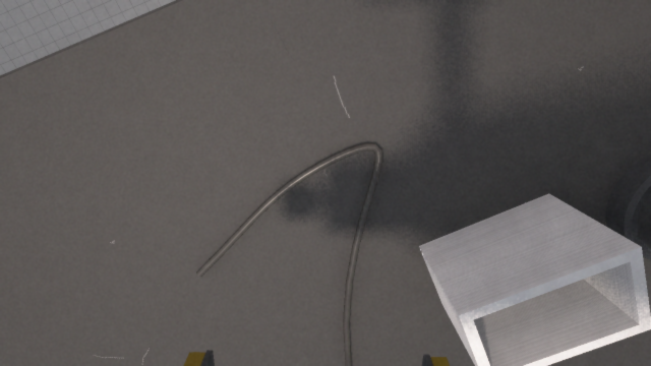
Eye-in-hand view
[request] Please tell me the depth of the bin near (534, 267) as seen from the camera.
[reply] about 210 mm
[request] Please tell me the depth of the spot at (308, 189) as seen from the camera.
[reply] about 255 mm
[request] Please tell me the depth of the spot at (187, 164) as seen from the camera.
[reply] about 244 mm
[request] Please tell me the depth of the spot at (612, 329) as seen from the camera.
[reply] about 215 mm
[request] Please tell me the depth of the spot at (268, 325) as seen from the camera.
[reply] about 297 mm
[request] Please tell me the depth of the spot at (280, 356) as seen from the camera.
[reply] about 310 mm
